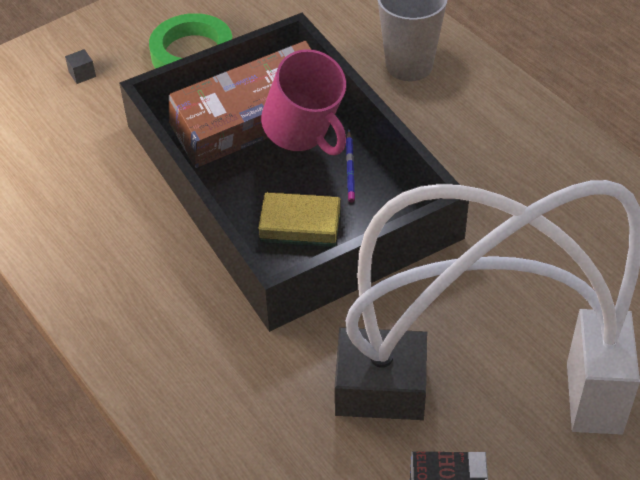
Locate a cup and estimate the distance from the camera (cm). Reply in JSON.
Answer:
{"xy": [410, 36], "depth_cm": 148.5}

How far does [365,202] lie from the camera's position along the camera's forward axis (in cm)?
141.1

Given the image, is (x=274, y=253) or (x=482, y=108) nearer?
(x=274, y=253)

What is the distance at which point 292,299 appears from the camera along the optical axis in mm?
1275

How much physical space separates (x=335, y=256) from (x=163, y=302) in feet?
0.68

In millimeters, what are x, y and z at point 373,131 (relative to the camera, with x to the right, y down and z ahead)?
(66, -134, 1453)

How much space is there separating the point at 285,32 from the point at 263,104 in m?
0.14

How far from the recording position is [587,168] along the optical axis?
1.44 m

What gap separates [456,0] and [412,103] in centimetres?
161.8

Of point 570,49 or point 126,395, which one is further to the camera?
point 570,49

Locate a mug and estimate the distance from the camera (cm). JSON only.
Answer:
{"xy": [308, 90], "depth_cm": 142.7}

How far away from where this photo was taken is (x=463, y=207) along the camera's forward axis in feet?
4.36

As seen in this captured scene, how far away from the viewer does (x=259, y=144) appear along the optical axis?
58.26 inches

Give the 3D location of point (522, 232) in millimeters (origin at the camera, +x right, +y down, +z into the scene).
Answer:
(237, -9, 1379)

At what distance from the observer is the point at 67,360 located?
1.28 metres

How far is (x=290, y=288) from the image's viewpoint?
4.131 ft

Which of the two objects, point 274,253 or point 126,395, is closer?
point 126,395

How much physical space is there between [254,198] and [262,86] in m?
0.14

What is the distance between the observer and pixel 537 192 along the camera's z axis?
1419 millimetres
